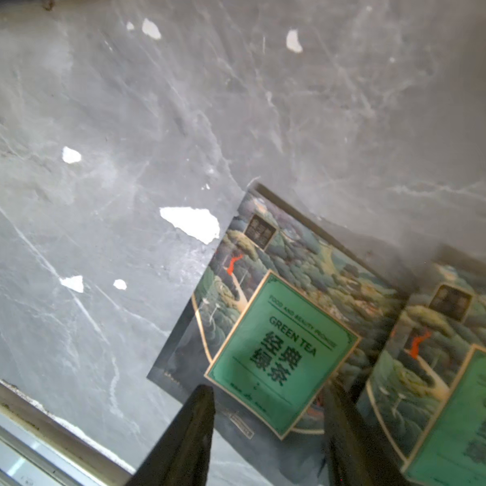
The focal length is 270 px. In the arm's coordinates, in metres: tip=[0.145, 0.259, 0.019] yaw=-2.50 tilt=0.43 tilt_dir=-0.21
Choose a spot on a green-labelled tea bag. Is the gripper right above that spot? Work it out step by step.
Green-labelled tea bag: pixel (282, 336)
Going straight down, the gripper lands at: (271, 386)
Offset right in the image ≈ 0.004 m
Offset up in the image ≈ 0.018 m
Image right, in the arm's axes = (cos(yaw), sin(yaw)) = (cos(-2.50), sin(-2.50)) = (-0.801, -0.598)
Image up, in the arm's axes = (-sin(yaw), cos(yaw)) = (0.598, -0.801)
Move = offset right * image right + offset up * image up = 0.004 * (-0.801, -0.598) + 0.018 * (0.598, -0.801) = (0.008, -0.017) m
Goal = tip + move = (0.145, 0.259) + (0.008, -0.017) = (0.153, 0.242) m
Distance to move = sqrt(0.008^2 + (-0.017)^2) = 0.019 m
Lined up (within 0.02 m)? 0.019 < 0.02, so yes
